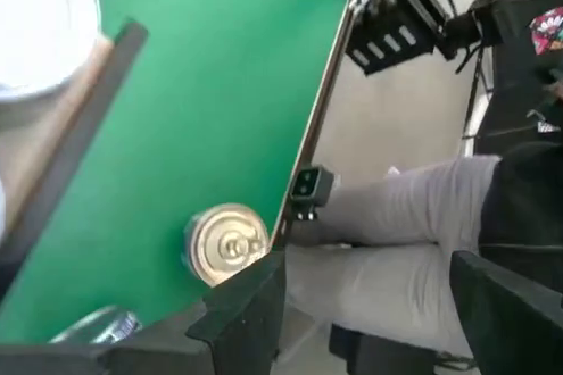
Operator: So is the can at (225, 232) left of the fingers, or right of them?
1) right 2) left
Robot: 2)
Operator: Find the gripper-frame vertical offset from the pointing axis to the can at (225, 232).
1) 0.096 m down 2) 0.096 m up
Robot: 1)
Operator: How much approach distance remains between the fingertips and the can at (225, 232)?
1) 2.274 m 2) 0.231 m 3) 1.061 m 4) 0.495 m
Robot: 2)
